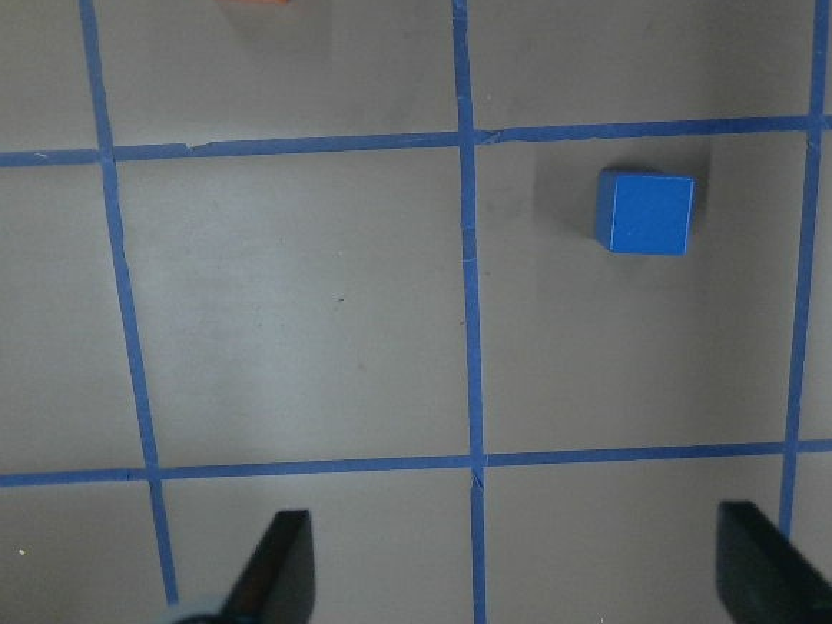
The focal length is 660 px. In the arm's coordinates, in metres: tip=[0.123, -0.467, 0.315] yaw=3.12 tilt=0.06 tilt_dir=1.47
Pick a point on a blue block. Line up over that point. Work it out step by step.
Blue block: pixel (645, 208)
Where the gripper would land: (481, 293)
Gap right in the picture: about 0.102 m
Gap up in the picture: about 0.062 m
Picture right, in the arm's axes = (cos(yaw), sin(yaw)) = (cos(3.12), sin(3.12)) = (-1.000, 0.022)
Picture up, in the arm's axes = (-sin(yaw), cos(yaw)) = (-0.022, -1.000)
Move = gap right * picture right + gap up * picture up = 0.102 * (-1.000, 0.022) + 0.062 * (-0.022, -1.000) = (-0.103, -0.060) m
New position = tip + move = (0.123, -0.467) + (-0.103, -0.060) = (0.020, -0.527) m
Length of the move = sqrt((-0.103)^2 + (-0.060)^2) = 0.119 m
Lined up to begin with (within 0.02 m)? 0.119 >= 0.02, so no
